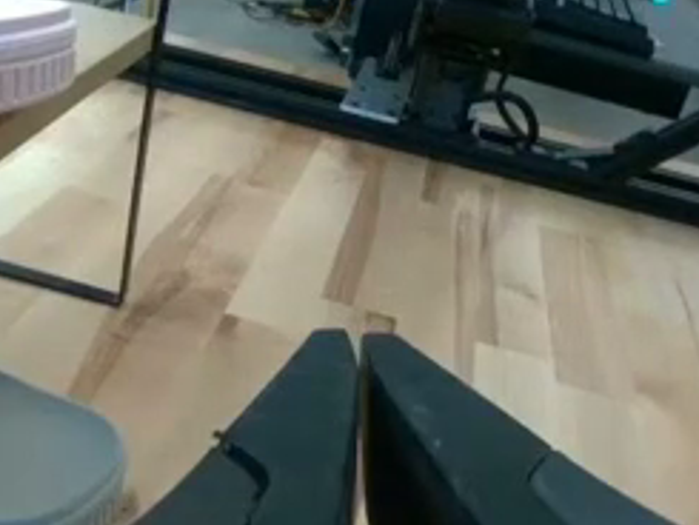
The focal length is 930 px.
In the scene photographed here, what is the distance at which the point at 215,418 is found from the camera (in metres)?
0.406

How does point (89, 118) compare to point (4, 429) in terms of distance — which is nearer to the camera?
point (4, 429)

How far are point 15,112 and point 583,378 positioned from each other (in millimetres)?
341

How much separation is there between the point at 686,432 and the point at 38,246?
1.137ft

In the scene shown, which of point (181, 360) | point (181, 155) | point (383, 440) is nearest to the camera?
point (383, 440)

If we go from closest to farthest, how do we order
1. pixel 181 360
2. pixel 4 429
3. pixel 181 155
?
pixel 4 429
pixel 181 360
pixel 181 155

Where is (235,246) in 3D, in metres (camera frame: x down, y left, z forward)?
(-0.010, 0.067, 0.535)

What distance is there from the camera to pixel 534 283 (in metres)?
0.585

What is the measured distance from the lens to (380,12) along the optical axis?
35.72 inches

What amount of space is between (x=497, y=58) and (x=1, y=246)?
1.398 ft

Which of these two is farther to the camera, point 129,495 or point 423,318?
point 423,318

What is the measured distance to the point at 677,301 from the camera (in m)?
0.614

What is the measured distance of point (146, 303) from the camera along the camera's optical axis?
464mm

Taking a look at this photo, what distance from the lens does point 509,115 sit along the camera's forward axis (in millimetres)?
782

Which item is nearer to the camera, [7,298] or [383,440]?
[383,440]

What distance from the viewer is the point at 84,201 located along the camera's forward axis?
1.762 ft

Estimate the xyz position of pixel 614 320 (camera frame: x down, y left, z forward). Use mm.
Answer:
(34, -157, 569)

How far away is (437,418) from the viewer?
8.3cm

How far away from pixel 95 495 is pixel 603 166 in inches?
21.00

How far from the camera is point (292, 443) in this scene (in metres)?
0.076

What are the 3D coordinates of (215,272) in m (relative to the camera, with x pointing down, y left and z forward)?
(0.005, 0.074, 0.504)

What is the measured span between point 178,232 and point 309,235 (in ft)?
0.275

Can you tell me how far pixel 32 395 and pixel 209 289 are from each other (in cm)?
14.4
